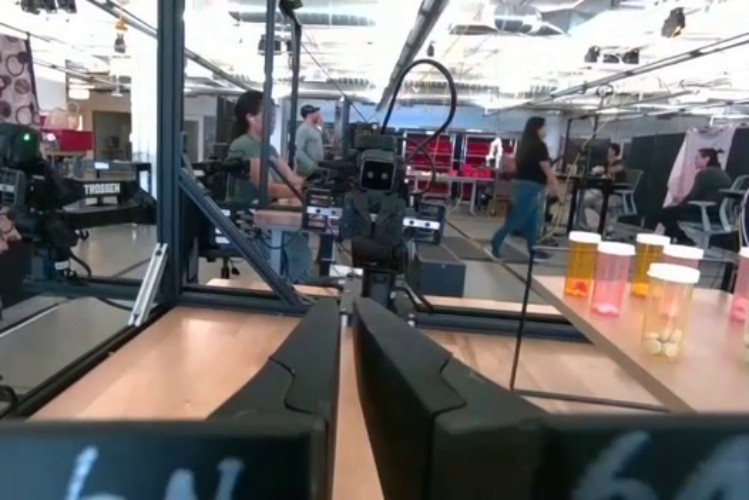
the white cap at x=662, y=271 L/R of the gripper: right
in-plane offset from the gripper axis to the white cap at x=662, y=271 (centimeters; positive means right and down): (22.6, 7.0)
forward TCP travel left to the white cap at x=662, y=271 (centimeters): 18.1
